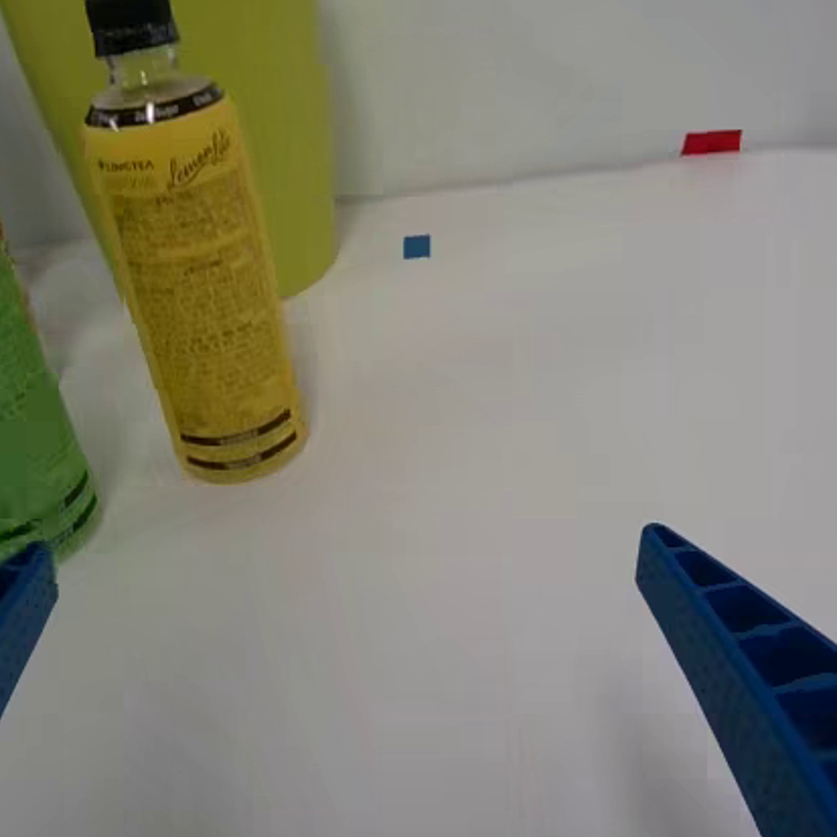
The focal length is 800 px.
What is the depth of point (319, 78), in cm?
49.6
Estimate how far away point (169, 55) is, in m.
0.293
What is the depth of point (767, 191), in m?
0.556
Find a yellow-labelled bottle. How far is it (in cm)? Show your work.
Location: (173, 177)
Edge pixels: (115, 251), (260, 212)
Span in pixels = √((260 − 115)² + (251 − 212)²) = 150 px
True span ≈ 5.9 cm
Depth = focal length × true span / span in pixels = 800 × 5.9 / 150 = 31.5 cm
